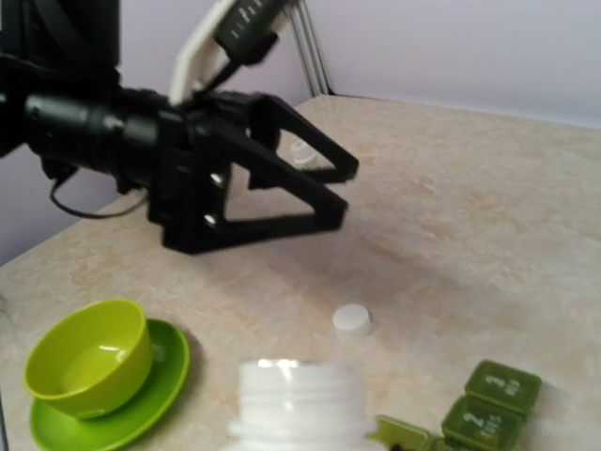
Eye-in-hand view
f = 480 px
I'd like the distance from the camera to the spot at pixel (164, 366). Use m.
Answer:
Looks like 0.387 meters.
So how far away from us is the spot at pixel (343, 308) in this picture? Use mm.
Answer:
The depth is 377 millimeters.
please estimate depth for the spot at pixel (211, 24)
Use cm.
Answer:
Maybe 23.8 centimeters.
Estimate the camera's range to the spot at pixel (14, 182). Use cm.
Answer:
Depth: 72.0 centimeters.
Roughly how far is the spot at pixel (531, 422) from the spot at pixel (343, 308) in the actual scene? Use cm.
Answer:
Around 16.6 centimeters, point to point.
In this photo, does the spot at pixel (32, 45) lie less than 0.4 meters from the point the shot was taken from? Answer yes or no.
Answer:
Yes
